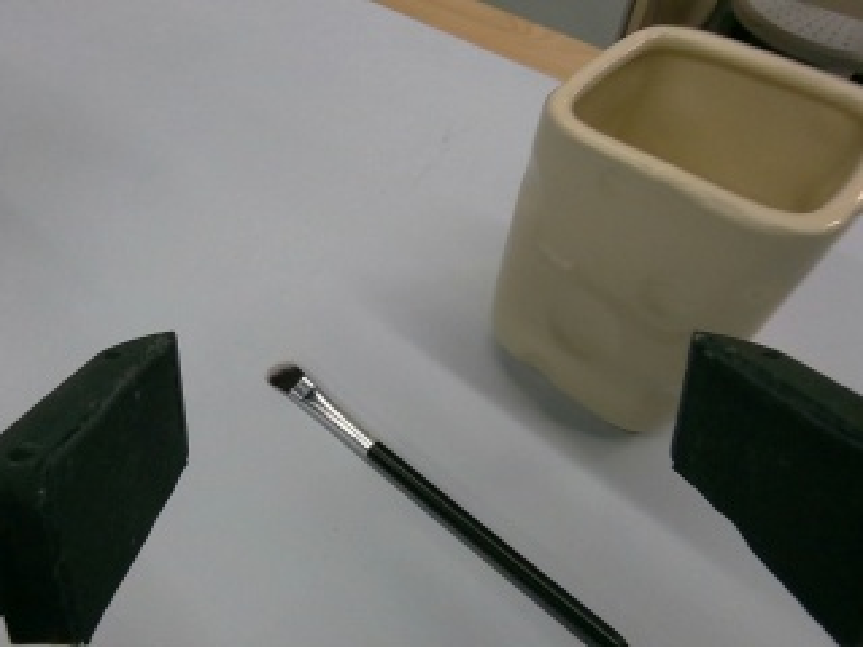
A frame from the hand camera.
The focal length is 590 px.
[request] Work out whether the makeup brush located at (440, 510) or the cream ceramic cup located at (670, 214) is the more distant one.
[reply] The makeup brush.
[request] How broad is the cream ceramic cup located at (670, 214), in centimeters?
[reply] 8.0 centimeters, roughly.
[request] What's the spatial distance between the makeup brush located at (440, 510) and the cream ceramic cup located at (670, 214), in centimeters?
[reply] The distance is about 11.7 centimeters.
